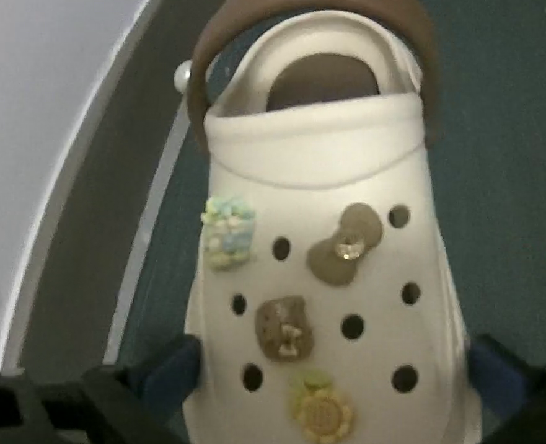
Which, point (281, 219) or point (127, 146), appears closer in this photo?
point (281, 219)

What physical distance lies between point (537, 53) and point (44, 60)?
0.268m

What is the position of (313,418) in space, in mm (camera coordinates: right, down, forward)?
(10, 52, 114)

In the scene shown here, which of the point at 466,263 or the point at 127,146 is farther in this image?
the point at 127,146

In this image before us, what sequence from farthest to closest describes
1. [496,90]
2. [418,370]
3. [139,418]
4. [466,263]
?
[496,90]
[466,263]
[418,370]
[139,418]

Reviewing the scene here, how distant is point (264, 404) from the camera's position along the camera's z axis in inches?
4.68

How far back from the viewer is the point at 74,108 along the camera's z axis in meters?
0.210

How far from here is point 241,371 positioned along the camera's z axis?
12.4 centimetres

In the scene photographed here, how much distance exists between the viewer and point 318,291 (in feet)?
0.398

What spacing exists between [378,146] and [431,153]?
10.7 centimetres

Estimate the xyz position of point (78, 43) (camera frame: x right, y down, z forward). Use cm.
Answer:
(-10.0, -8.8, 20.5)

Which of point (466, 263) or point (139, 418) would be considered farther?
point (466, 263)

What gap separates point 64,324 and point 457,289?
180 millimetres

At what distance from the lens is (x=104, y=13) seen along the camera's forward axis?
0.719ft

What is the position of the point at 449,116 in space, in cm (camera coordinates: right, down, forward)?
(9.1, -5.6, 22.5)

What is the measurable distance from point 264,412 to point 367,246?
0.053 metres

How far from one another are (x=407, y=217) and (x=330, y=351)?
0.042 m

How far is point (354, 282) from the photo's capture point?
0.393 ft

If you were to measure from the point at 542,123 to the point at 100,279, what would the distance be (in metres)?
0.243

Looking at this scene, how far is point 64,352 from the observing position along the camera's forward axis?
195mm

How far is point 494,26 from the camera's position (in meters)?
0.245

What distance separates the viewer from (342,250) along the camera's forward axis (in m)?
0.121

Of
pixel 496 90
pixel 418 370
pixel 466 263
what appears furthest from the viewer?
pixel 496 90
